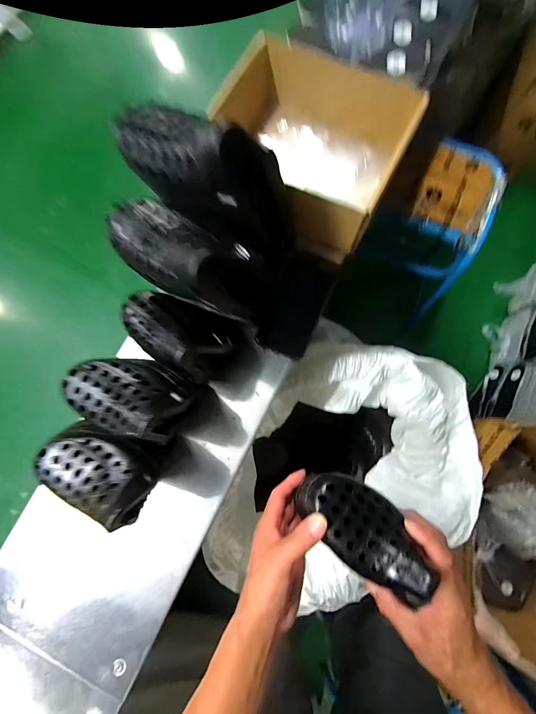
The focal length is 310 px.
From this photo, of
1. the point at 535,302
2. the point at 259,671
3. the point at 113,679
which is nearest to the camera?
the point at 259,671

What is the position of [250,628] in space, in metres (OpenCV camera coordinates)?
(-0.017, 0.260, 0.298)

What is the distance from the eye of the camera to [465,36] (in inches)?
43.08

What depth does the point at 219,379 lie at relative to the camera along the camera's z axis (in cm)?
44.8

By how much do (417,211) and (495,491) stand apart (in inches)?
28.51

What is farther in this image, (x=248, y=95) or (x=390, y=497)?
(x=390, y=497)

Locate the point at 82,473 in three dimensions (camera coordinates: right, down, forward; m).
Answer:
(-0.185, 0.116, 0.310)

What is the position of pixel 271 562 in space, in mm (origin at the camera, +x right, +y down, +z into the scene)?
(3, 202, 307)

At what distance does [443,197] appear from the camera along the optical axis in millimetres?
669

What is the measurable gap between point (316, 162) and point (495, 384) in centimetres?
96.5

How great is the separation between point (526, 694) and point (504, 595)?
0.192 meters

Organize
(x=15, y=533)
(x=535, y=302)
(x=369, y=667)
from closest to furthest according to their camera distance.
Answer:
(x=15, y=533), (x=369, y=667), (x=535, y=302)

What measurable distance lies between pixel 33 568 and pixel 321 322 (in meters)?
0.639

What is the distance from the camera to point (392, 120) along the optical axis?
48.1 centimetres

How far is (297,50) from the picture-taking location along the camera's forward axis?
18.56 inches

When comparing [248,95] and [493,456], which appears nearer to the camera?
[248,95]

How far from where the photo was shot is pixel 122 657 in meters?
0.386

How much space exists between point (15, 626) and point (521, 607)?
1.115 metres

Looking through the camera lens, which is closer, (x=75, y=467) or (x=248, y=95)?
(x=75, y=467)

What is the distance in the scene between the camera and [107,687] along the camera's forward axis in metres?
0.381

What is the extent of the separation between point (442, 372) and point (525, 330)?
0.571m

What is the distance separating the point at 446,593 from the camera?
305 millimetres

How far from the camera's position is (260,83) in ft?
1.581
